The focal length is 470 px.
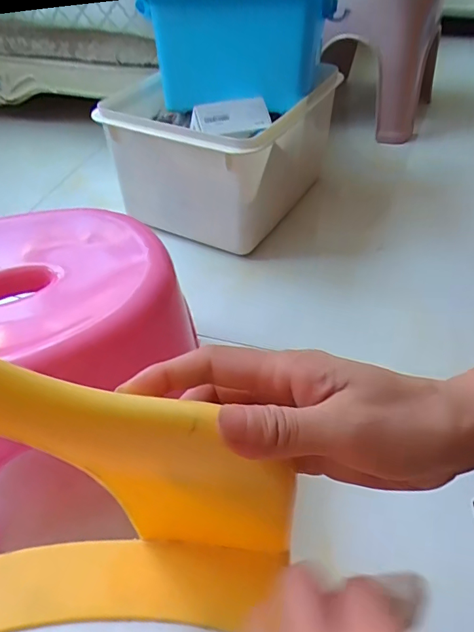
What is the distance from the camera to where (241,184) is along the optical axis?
0.64 meters

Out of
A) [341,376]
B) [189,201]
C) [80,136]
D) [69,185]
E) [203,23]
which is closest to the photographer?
[341,376]

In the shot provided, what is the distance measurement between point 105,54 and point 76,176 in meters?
0.24

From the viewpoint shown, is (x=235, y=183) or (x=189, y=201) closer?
(x=235, y=183)

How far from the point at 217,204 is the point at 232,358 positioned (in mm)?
510

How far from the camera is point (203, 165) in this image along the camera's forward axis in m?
0.62

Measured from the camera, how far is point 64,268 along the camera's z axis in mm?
409

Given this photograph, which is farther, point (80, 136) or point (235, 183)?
point (80, 136)

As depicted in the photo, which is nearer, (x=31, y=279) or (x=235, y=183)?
(x=31, y=279)

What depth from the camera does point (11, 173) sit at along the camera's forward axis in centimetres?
126.5

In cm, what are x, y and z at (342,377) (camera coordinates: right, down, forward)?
(4.3, 2.5, 19.0)

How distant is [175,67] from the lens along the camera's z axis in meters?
0.98

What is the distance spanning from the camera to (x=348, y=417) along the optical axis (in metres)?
0.18

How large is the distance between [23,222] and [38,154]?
2.895 feet

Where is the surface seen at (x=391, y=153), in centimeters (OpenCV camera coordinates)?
(32.9, -34.6, 99.8)

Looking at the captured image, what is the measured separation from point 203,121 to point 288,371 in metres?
0.53

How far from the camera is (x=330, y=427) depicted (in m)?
0.18

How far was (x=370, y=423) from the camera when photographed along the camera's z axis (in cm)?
17.5

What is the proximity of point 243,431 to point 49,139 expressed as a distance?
120.1 centimetres

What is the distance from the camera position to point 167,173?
674mm

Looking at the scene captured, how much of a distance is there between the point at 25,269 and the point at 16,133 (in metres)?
0.97

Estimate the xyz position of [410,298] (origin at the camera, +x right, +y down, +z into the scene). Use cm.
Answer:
(38.1, -3.8, 102.7)

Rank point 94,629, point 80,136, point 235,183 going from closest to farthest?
point 94,629 < point 235,183 < point 80,136
